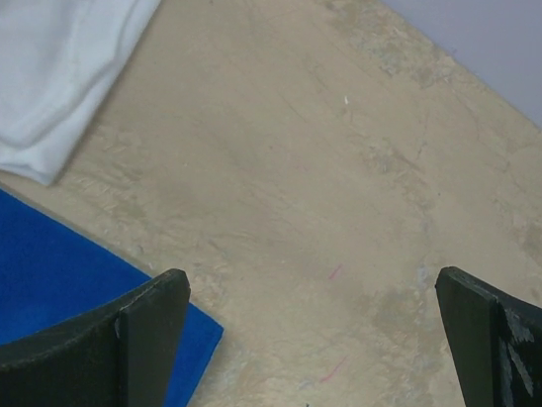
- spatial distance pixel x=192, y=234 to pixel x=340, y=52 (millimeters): 230
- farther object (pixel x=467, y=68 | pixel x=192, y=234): pixel x=467, y=68
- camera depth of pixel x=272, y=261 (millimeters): 326
